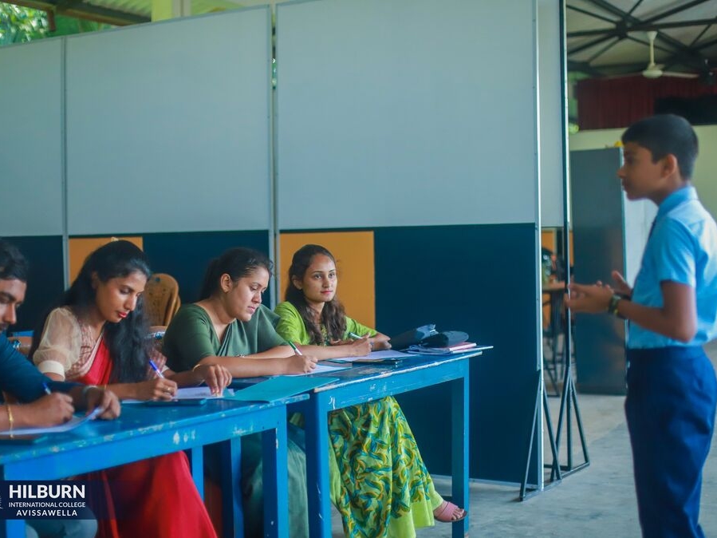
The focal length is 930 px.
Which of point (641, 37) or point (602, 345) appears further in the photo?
point (641, 37)

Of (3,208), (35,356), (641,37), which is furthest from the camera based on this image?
(641,37)

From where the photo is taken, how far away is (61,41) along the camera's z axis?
552 cm

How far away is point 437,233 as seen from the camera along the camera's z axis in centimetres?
441

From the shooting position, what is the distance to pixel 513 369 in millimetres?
4283

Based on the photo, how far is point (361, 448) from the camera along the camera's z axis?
10.7ft

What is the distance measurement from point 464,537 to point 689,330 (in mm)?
1682

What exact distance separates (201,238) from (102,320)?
2267 mm

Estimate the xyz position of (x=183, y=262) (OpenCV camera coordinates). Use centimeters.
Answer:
(-96, -4, 508)

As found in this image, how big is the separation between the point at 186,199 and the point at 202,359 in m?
2.22

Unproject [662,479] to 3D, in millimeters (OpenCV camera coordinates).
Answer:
(733, 507, 2234)

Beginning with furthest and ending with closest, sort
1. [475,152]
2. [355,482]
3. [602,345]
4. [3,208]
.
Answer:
[602,345] > [3,208] > [475,152] > [355,482]

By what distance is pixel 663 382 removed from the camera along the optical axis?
222cm

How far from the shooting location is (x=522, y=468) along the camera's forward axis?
4.26 m

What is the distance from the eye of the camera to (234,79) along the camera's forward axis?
16.2 feet

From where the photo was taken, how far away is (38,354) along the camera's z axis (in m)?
2.67

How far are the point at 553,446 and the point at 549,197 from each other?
3.85 feet

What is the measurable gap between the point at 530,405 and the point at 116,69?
300 centimetres

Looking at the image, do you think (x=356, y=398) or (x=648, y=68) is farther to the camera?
(x=648, y=68)

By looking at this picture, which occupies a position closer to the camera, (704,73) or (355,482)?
(355,482)

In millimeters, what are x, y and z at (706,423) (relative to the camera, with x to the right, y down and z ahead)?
(838, 372, 2230)

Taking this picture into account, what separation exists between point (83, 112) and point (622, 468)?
3.60 m

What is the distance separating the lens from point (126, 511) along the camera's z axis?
2515mm
